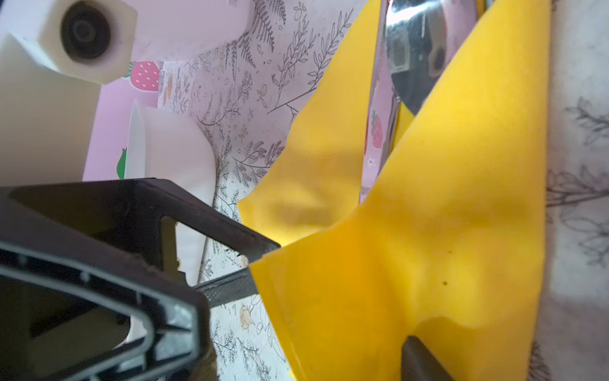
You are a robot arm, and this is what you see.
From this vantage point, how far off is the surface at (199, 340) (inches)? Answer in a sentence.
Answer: Measured from the camera, the surface at (199, 340) is 3.1 in away.
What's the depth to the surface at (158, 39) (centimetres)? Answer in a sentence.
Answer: From the viewpoint of this photo, the surface at (158, 39) is 22.6 cm away.
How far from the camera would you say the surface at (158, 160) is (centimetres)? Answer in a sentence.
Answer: The surface at (158, 160) lies at roughly 25.9 cm from the camera.
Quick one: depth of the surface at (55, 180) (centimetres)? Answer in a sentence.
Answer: The surface at (55, 180) is at a depth of 13.7 cm.
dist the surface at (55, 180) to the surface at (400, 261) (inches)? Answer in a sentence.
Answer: Measured in 3D, the distance from the surface at (55, 180) to the surface at (400, 261) is 5.8 in.
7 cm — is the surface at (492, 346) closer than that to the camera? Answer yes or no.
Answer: no
